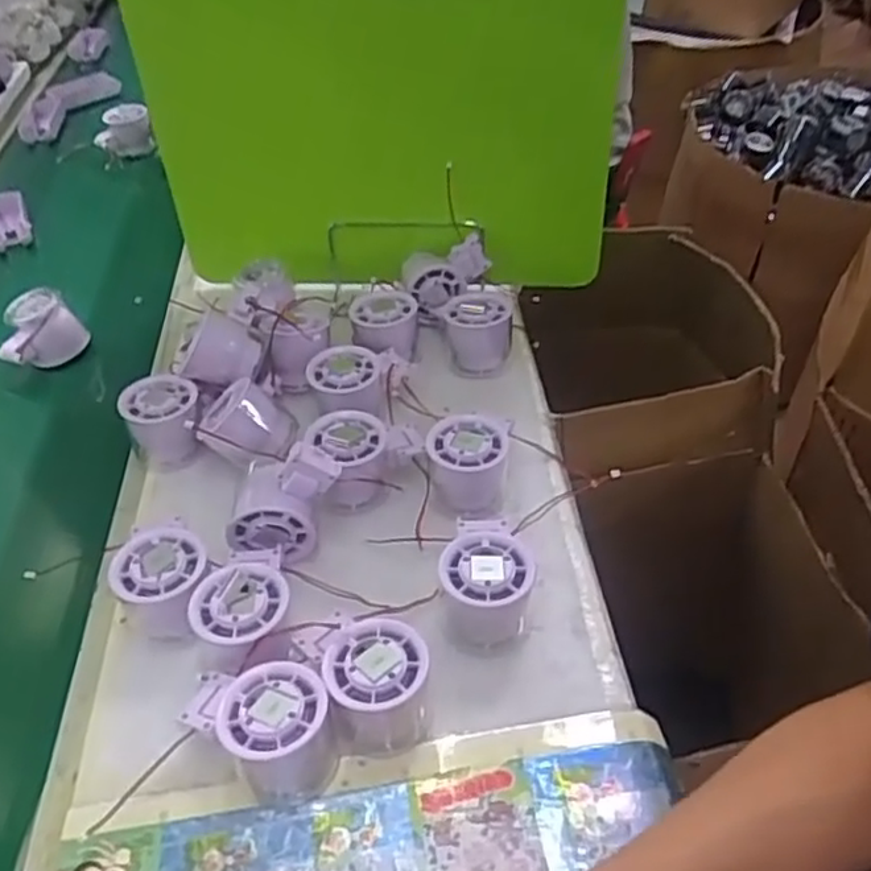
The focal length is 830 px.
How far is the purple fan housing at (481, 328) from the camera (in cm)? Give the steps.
Edge pixels: (477, 290), (477, 376)
Actual size ≈ 7.5 cm
Size in pixels = 376 − 290 = 86 px
Depth = focal length × actual size ÷ size in pixels = 830 × 7.5 ÷ 86 = 72.4 cm
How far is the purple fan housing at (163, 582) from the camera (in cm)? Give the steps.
Edge pixels: (161, 525), (161, 640)
Actual size ≈ 7.5 cm
Size in pixels = 640 − 525 = 115 px
Depth = focal length × actual size ÷ size in pixels = 830 × 7.5 ÷ 115 = 54.1 cm
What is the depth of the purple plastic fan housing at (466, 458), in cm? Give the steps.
Edge pixels: (466, 413), (466, 515)
Actual size ≈ 7.4 cm
Size in pixels = 515 − 413 = 102 px
Depth = focal length × actual size ÷ size in pixels = 830 × 7.4 ÷ 102 = 60.2 cm
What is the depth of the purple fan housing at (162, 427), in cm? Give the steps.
Edge pixels: (159, 374), (158, 468)
Actual size ≈ 7.4 cm
Size in pixels = √((159 − 158)² + (468 − 374)²) = 94 px
Depth = focal length × actual size ÷ size in pixels = 830 × 7.4 ÷ 94 = 65.3 cm
